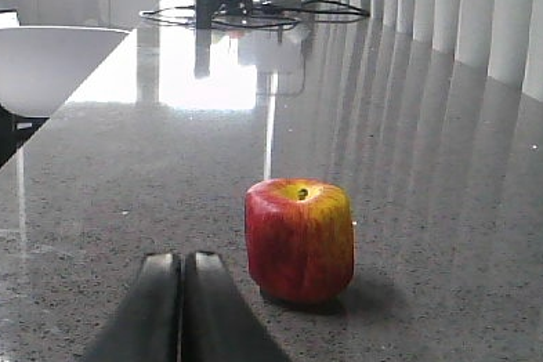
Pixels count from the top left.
The breadth of the apple is about 0.06 m.
The camera is separated from the apple by 0.39 m.
